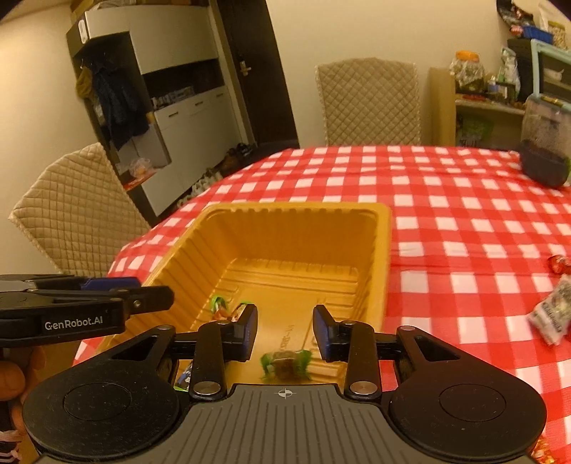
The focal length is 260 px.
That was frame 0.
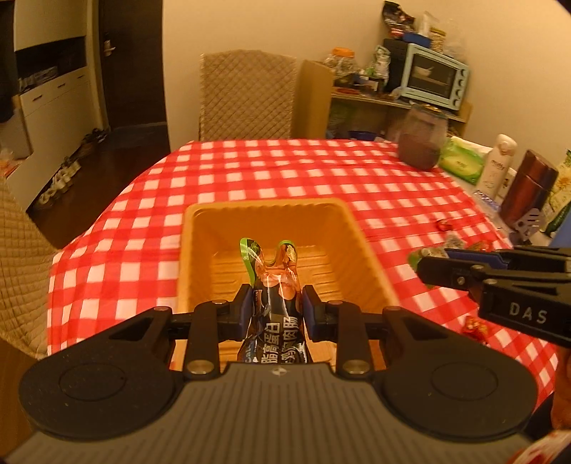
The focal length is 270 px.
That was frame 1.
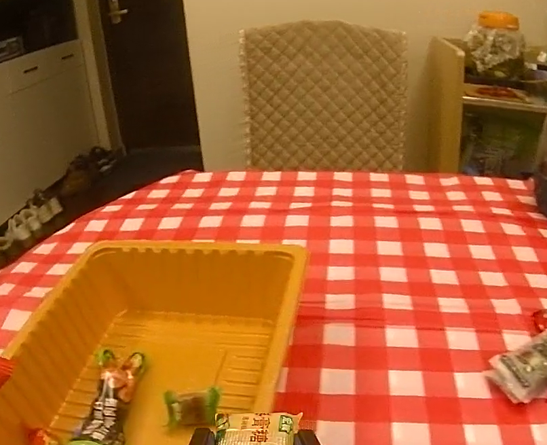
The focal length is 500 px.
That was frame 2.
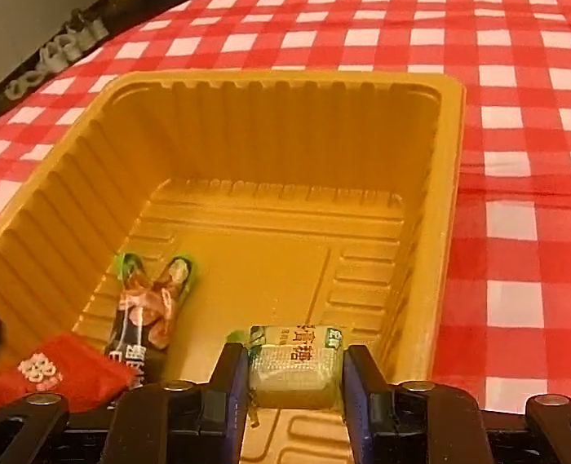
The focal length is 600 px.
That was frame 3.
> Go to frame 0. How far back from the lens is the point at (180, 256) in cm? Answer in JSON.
{"answer_cm": 27.1}
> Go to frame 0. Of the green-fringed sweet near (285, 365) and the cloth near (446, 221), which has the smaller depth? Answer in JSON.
{"answer": "green-fringed sweet"}
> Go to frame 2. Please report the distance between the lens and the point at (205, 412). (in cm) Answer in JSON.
{"answer_cm": 34.8}
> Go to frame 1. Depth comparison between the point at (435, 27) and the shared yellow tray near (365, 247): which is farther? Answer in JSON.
{"answer": "point at (435, 27)"}
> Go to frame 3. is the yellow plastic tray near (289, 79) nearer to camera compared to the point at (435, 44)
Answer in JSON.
{"answer": true}
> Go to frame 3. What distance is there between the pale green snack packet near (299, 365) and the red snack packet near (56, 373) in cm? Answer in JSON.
{"answer_cm": 14.6}
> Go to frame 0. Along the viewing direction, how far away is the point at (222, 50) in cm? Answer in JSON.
{"answer_cm": 242.7}
